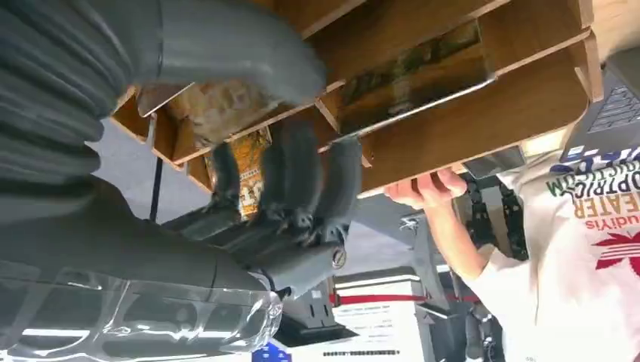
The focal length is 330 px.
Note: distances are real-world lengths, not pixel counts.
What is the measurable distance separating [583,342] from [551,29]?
747 mm

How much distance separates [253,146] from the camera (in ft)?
0.657

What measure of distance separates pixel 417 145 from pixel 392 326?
20.223 ft

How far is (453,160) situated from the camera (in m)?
0.182

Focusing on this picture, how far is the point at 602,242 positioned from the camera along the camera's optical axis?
647 millimetres

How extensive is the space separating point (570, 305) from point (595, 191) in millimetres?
242

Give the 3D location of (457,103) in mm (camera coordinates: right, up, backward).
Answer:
(77, 45, -184)

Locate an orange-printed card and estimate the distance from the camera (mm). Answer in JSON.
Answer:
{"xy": [250, 170], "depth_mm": 203}

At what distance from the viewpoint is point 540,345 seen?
66.7 centimetres

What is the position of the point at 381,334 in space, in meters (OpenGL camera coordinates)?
(1.069, -2.641, -5.694)

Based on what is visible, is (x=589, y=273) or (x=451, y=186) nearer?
(x=451, y=186)

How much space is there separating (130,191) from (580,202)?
2.346 m

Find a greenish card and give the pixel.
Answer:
(408,72)

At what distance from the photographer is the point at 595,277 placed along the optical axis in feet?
2.079

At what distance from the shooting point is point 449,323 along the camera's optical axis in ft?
17.911

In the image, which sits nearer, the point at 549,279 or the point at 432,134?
the point at 432,134

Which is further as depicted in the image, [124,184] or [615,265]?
[124,184]

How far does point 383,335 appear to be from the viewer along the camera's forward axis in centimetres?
568.1

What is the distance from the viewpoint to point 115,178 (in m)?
1.987
